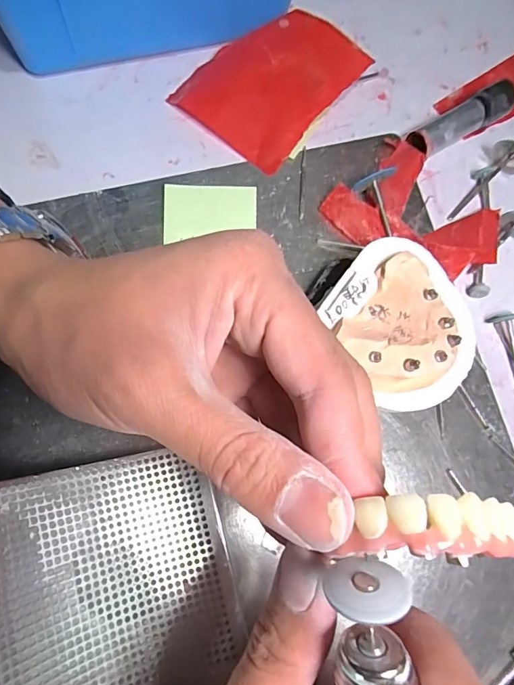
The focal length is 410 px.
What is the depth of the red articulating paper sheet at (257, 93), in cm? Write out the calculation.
Edge pixels: (327, 21), (220, 140)
True span ≈ 9.0 cm
Span in the image = sqrt((327 - 220)^2 + (140 - 21)^2) = 160 px
Distance from the camera = focal length * true span / span in the image = 410 * 9.0 / 160 = 23.1 cm
